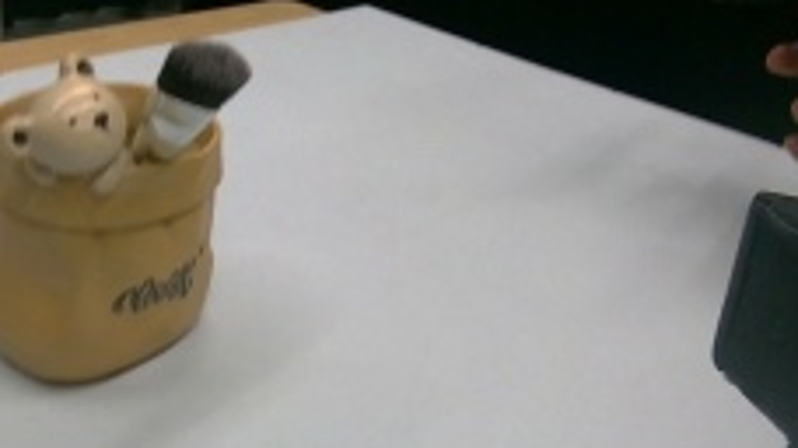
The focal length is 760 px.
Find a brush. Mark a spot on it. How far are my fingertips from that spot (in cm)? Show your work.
Where the fingertips would meet: at (324, 212), depth ≈ 10.8 cm
Brush: at (204, 68), depth ≈ 18.9 cm
Forward = object depth - fingertip depth = 18.9 - 10.8 = 8.1 cm
Right of the fingertips ≈ -2.6 cm
Down from the fingertips ≈ -4.0 cm
Distance = √(forward² + right² + down²) = √(8.1² + (-2.6)² + (-4.0)²) = 9.4 cm
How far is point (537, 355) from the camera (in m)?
0.31
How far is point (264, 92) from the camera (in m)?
0.51
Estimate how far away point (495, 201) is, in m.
0.42
